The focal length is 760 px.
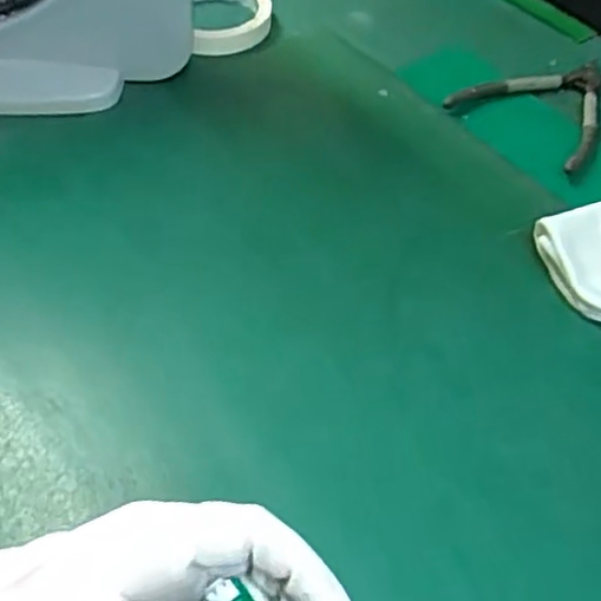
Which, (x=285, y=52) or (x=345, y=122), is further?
(x=285, y=52)

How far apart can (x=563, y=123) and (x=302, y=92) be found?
7.66 inches

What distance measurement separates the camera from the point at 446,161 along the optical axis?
0.55 meters

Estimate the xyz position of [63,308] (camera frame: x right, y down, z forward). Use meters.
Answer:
(-0.141, 0.005, 0.448)

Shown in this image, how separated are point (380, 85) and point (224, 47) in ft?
0.42

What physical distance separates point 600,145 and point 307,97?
0.21 m

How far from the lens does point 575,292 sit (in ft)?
1.48

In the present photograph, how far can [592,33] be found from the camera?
2.187ft

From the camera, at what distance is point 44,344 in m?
0.43

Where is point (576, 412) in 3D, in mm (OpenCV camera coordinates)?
(149, 61, 416)

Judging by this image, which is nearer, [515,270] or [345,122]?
[515,270]

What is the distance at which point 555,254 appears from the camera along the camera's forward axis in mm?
468

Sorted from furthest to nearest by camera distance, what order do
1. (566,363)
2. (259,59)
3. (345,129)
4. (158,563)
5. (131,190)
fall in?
(259,59) > (345,129) > (131,190) > (566,363) > (158,563)

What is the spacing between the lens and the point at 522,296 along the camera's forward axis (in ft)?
1.53

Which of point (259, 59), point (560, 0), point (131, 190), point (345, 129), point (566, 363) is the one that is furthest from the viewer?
point (560, 0)

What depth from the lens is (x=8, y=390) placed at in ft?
1.33

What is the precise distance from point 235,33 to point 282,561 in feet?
1.56

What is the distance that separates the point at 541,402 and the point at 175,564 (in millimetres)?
248

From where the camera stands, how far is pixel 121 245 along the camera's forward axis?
476 mm

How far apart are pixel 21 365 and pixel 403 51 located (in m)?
0.42

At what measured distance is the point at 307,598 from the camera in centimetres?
25.2

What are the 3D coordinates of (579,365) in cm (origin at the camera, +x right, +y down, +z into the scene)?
(15.7, 3.7, 43.6)

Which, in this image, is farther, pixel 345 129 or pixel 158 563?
pixel 345 129
